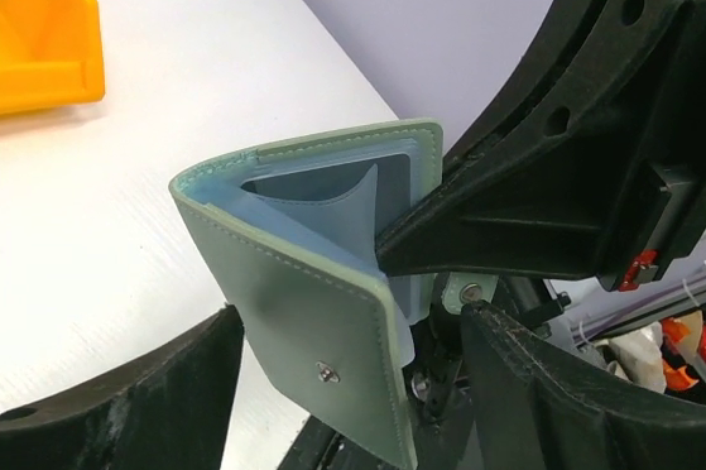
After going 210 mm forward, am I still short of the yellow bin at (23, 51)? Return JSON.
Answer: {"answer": true}
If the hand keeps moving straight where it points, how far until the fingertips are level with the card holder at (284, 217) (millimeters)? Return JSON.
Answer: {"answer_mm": 24}
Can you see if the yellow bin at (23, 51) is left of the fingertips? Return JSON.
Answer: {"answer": true}
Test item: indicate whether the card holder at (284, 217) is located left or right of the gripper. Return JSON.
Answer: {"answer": "left"}
